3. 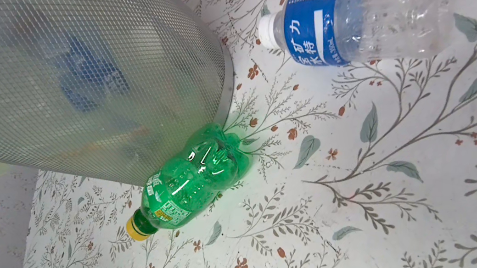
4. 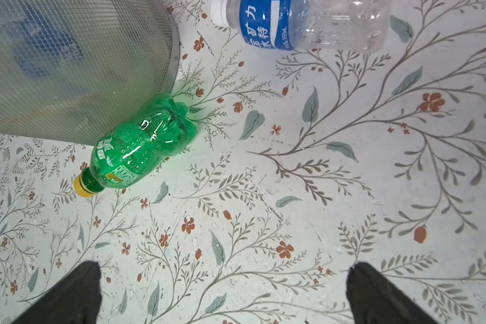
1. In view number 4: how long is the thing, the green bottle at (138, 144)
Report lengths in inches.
6.1
